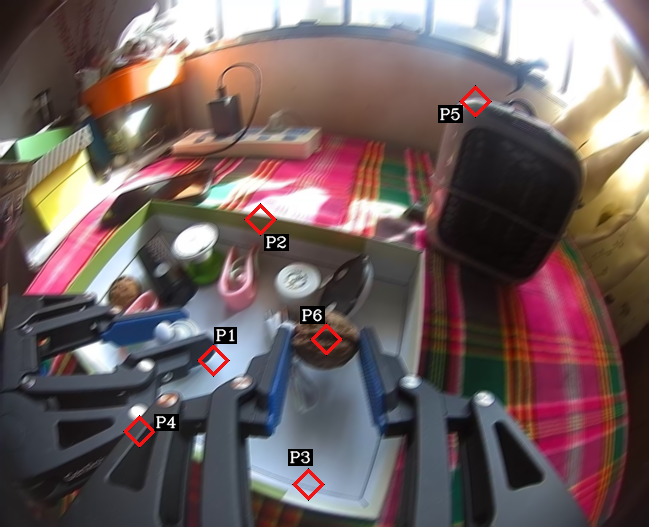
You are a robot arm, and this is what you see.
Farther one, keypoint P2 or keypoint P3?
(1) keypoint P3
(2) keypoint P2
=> (2)
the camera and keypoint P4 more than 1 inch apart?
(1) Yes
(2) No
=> (1)
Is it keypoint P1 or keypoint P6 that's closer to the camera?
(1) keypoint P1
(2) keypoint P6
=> (2)
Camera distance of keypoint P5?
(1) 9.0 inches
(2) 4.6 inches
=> (2)
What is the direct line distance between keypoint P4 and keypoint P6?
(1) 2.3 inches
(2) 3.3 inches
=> (2)
